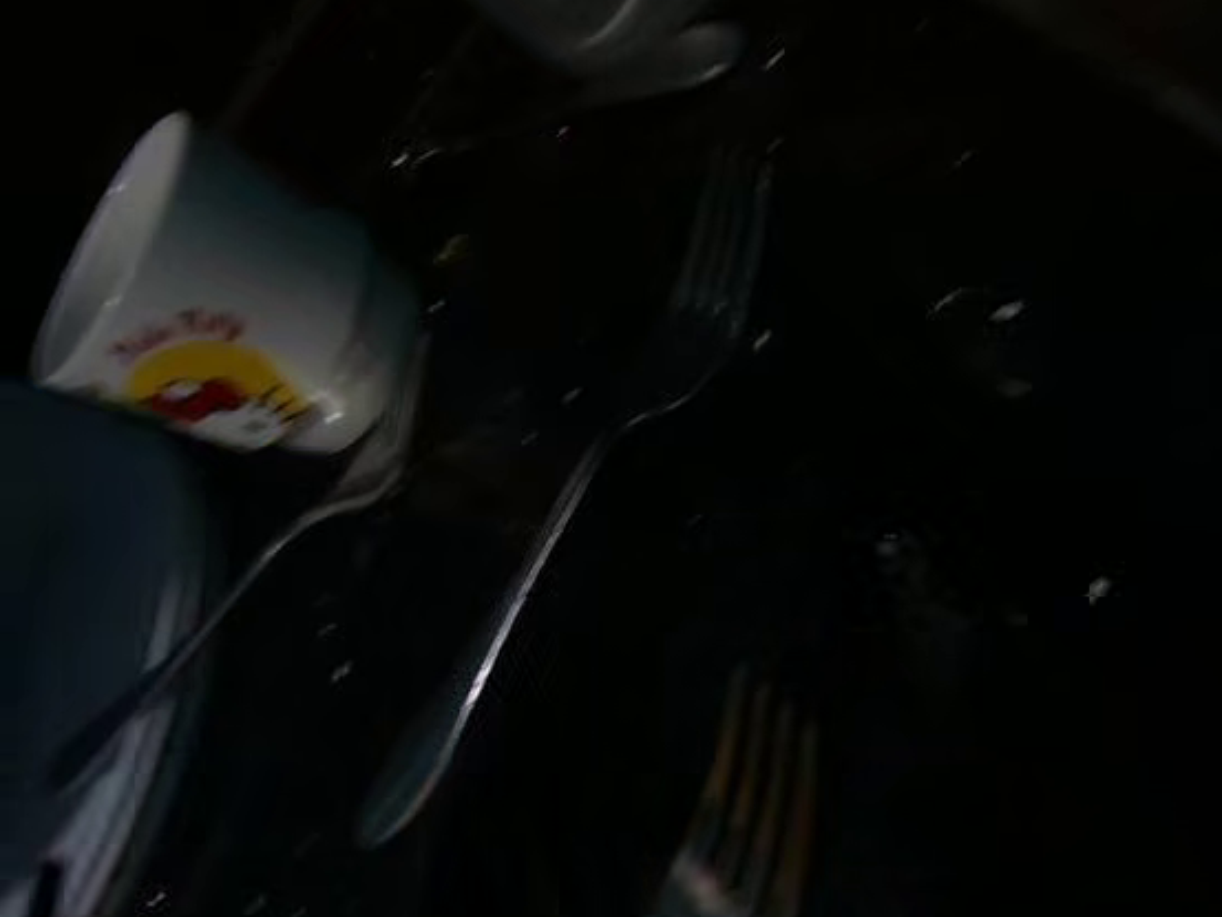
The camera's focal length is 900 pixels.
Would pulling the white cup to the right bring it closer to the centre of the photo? yes
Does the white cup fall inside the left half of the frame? yes
